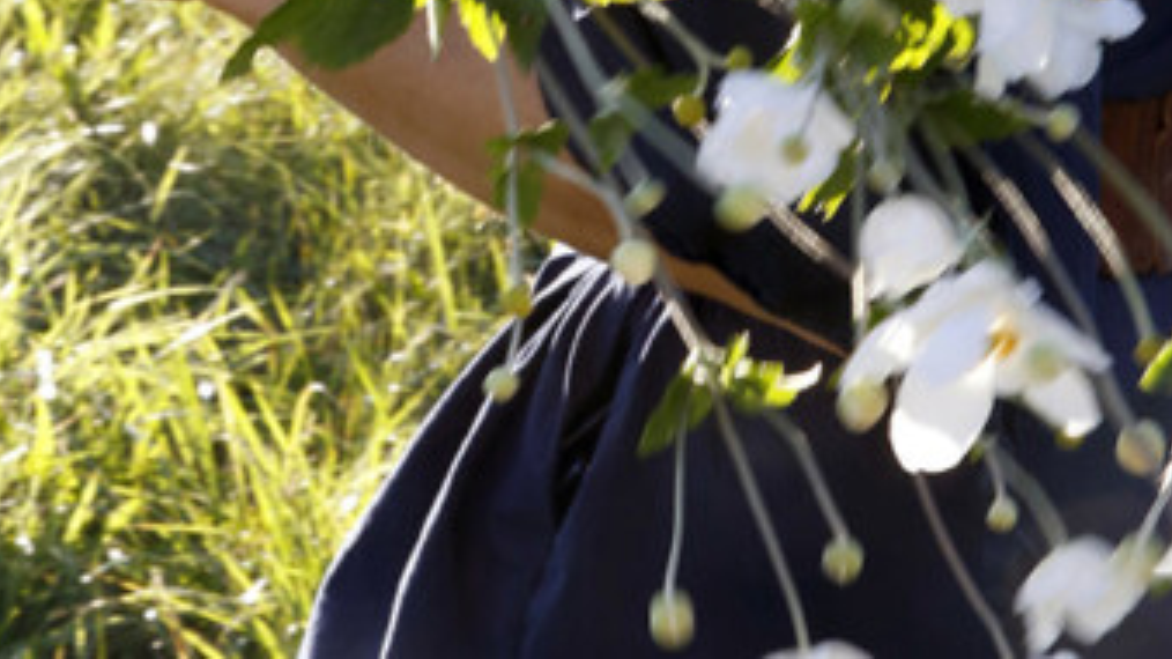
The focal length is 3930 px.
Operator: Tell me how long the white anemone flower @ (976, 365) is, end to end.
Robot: 0.074 metres
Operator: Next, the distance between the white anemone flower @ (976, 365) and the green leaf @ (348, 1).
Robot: 0.222 metres
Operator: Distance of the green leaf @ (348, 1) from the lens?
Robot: 1.185 metres
